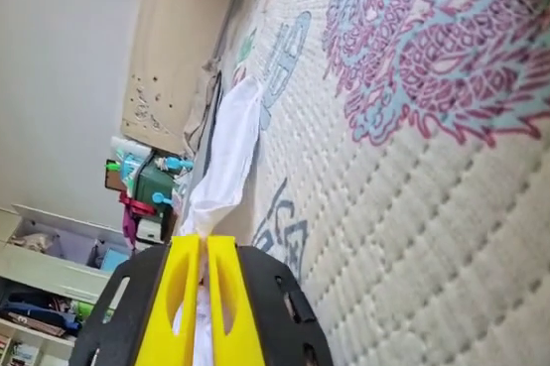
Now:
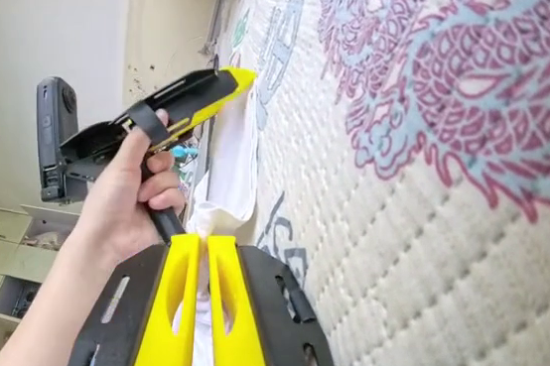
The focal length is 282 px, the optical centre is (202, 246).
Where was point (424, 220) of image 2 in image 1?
[410, 168]
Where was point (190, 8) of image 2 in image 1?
[197, 24]
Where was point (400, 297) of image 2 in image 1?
[395, 232]
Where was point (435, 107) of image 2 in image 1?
[416, 85]
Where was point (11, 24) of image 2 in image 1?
[22, 22]
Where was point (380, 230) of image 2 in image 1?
[376, 185]
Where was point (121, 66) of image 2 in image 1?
[125, 75]
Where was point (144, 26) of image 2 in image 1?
[152, 38]
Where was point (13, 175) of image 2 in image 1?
[7, 173]
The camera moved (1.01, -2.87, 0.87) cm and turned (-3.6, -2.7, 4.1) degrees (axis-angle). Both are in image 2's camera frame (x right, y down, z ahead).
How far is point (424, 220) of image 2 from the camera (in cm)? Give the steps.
In image 1: (410, 168)
Lens distortion: too large to triangulate
Depth by eye ≈ 6.3 cm
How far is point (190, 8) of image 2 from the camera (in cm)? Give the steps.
In image 1: (197, 24)
Lens distortion: too large to triangulate
Depth by eye ≈ 120.4 cm
